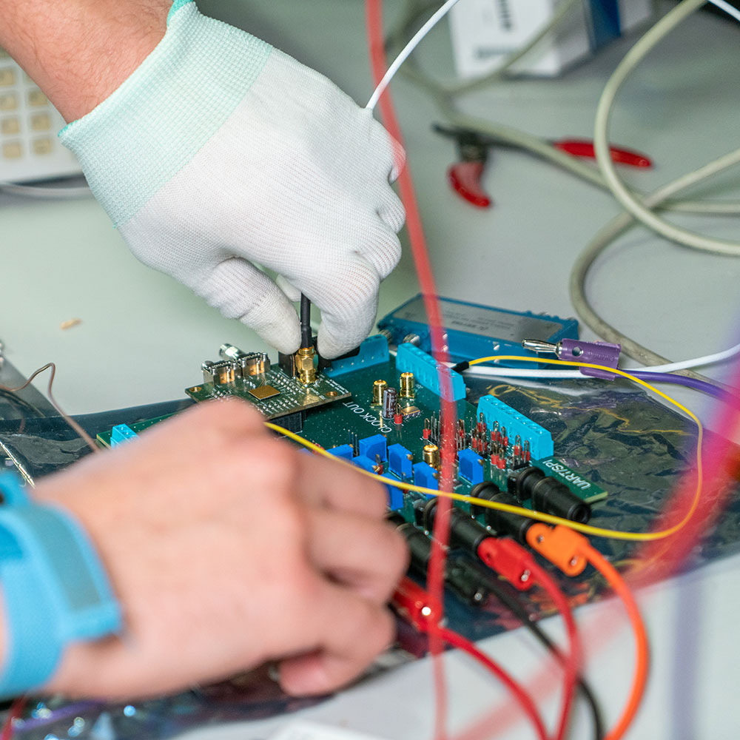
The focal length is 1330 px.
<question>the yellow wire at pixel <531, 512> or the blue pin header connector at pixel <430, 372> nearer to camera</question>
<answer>The yellow wire, by the look of it.</answer>
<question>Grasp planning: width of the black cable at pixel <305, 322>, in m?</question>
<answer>Around 0.004 m across.</answer>
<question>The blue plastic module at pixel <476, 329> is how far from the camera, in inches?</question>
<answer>About 25.7 in from the camera.</answer>
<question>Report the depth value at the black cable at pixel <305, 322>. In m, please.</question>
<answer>0.612 m.</answer>
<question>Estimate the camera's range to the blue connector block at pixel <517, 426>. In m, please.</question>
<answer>Roughly 0.562 m from the viewpoint.</answer>
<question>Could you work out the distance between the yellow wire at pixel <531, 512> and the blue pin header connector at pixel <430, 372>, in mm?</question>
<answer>Around 121 mm, point to point.</answer>
